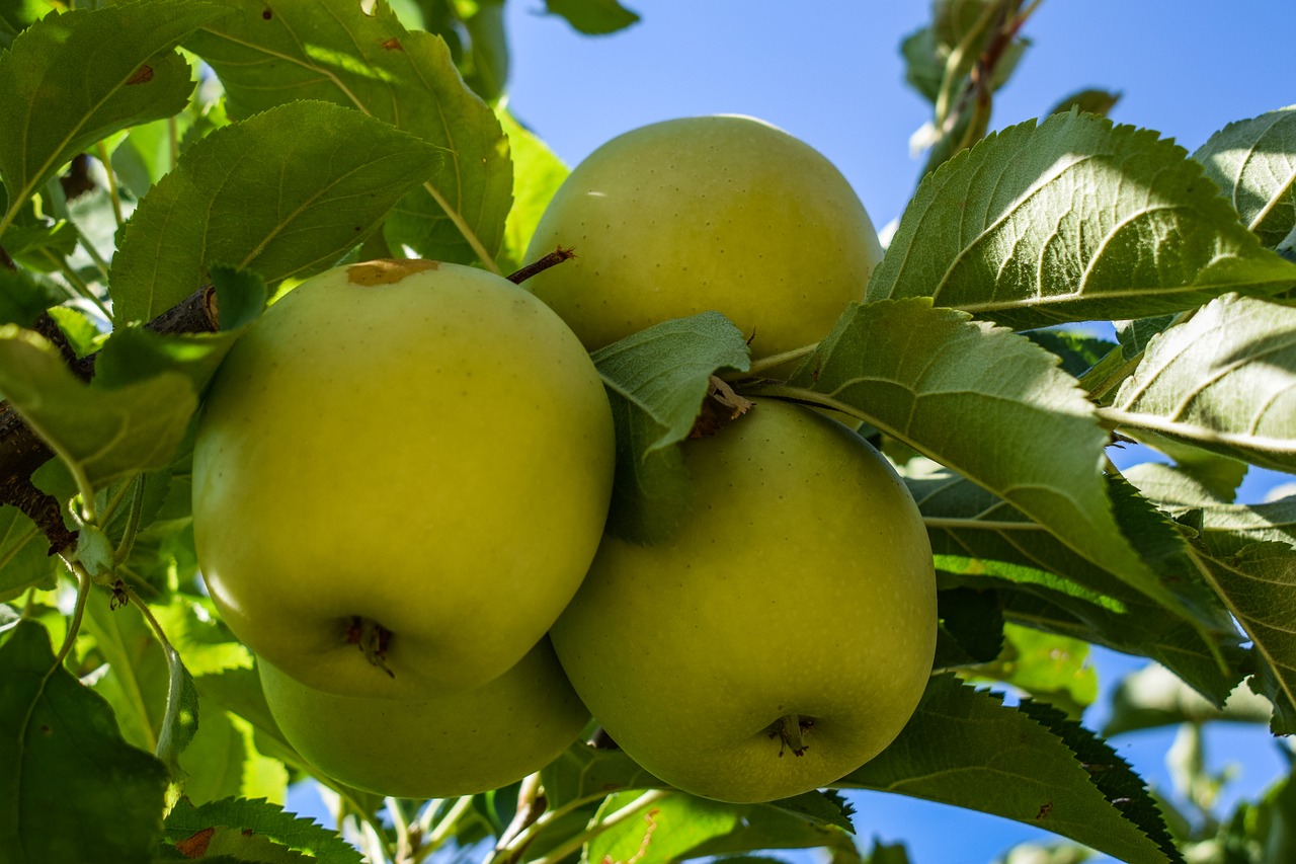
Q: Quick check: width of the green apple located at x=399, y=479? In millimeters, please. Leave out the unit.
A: 75
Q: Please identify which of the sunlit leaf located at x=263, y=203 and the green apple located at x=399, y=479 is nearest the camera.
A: green apple
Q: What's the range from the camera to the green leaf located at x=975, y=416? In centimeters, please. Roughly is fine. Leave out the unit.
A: 30
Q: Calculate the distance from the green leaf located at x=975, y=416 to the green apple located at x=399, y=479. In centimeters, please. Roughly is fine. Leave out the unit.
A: 10
